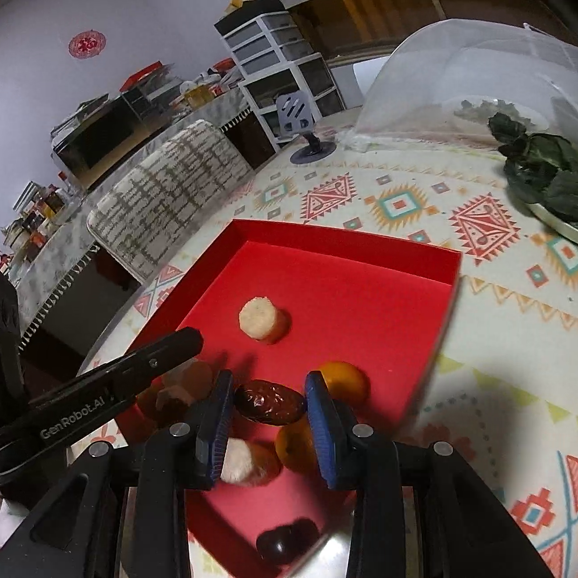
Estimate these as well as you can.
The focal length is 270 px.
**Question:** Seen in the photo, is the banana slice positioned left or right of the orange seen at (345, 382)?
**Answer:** Left.

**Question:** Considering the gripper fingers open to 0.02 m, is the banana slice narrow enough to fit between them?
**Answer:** No.

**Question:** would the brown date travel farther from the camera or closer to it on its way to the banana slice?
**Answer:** Farther.

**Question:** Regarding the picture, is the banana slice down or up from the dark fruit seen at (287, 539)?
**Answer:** Up.

